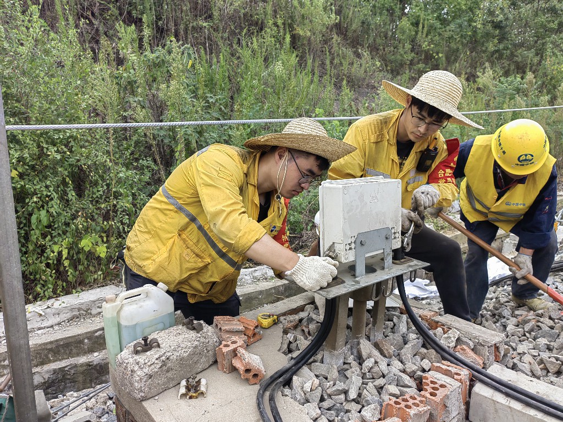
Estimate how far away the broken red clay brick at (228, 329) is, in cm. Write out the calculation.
Edge pixels: (215, 329), (244, 329)
True size ≈ 16.0 cm
Apparent size = 244 - 215 = 29 px
Focal length ≈ 420 px
Depth = focal length · true size / apparent size = 420 · 16.0 / 29 = 231.7 cm
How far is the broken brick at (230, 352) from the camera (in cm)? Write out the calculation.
Edge pixels: (236, 337), (220, 370)
True size ≈ 19.0 cm
Apparent size = √((236 - 220)² + (370 - 337)²) = 37 px
Depth = focal length · true size / apparent size = 420 · 19.0 / 37 = 215.7 cm
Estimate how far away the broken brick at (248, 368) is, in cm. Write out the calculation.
Edge pixels: (232, 359), (264, 375)
True size ≈ 18.0 cm
Apparent size = √((264 - 232)² + (375 - 359)²) = 36 px
Depth = focal length · true size / apparent size = 420 · 18.0 / 36 = 210.0 cm
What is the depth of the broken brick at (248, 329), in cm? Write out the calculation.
Edge pixels: (240, 316), (250, 344)
True size ≈ 17.9 cm
Apparent size = √((250 - 240)² + (344 - 316)²) = 30 px
Depth = focal length · true size / apparent size = 420 · 17.9 / 30 = 250.6 cm
